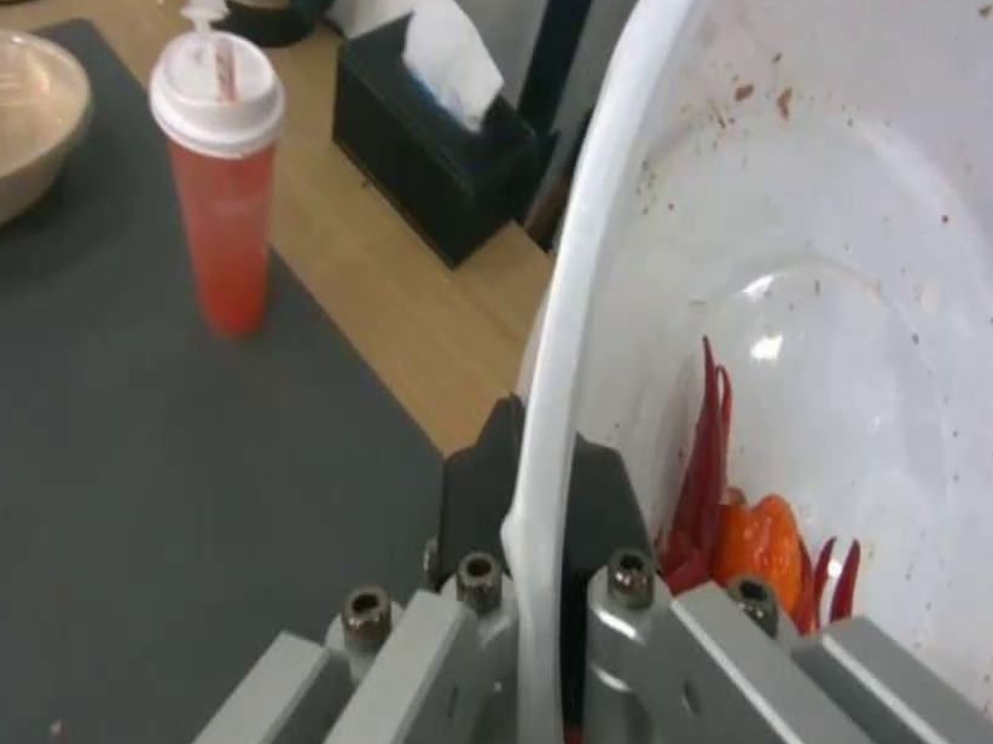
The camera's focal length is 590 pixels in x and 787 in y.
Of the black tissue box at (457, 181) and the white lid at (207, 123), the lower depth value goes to the white lid.
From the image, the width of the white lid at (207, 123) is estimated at 8.9 centimeters.
